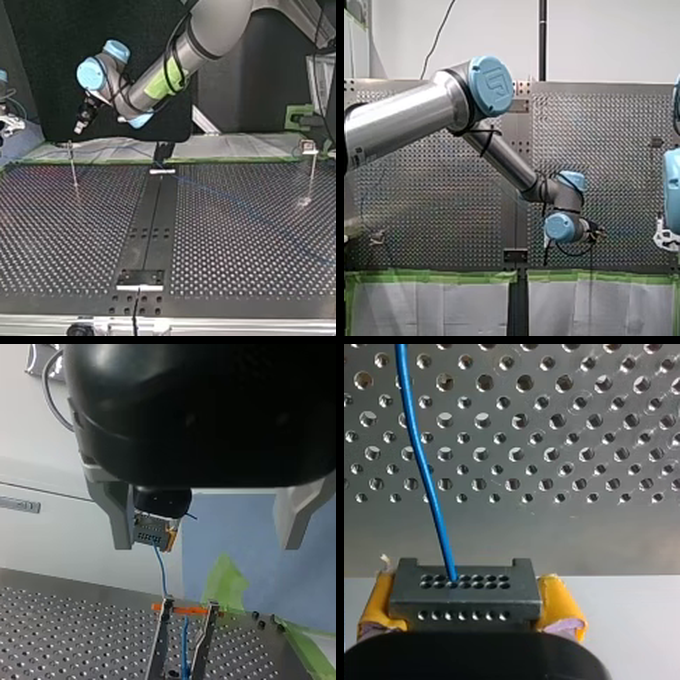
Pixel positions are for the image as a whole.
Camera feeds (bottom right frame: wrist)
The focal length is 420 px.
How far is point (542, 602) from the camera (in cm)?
11.7
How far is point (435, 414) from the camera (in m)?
0.221
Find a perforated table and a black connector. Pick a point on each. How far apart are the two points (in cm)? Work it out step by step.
Perforated table: at (599, 449), depth ≈ 23.9 cm
Black connector: at (463, 589), depth ≈ 11.9 cm
Difference in the image plane ≈ 9.7 cm
Depth difference = 23.9 - 11.9 = 12.0 cm
Distance = √(difference in the image plane² + depth difference²) = √(9.7² + 12.0²) = 15.4 cm
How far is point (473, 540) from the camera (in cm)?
27.7
